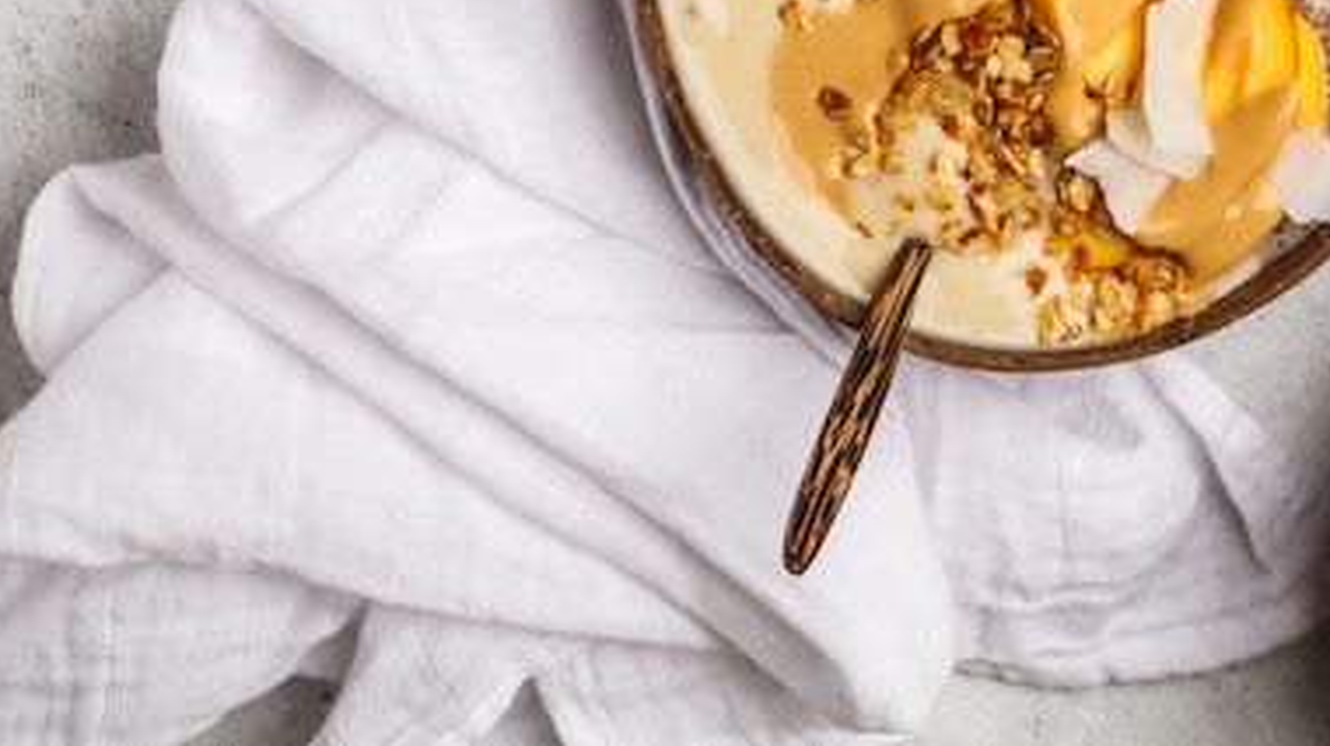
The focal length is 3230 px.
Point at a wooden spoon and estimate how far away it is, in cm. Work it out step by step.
Pixel: (855, 408)
Edges: (792, 572), (918, 239)
Apparent span = √((918 - 792)² + (572 - 239)²) = 356 px
True span ≈ 5.7 cm
Distance from the camera = focal length × true span / apparent span = 3230 × 5.7 / 356 = 51.7 cm
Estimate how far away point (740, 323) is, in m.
0.57
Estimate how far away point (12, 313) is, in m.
0.59
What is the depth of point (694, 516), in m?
0.56
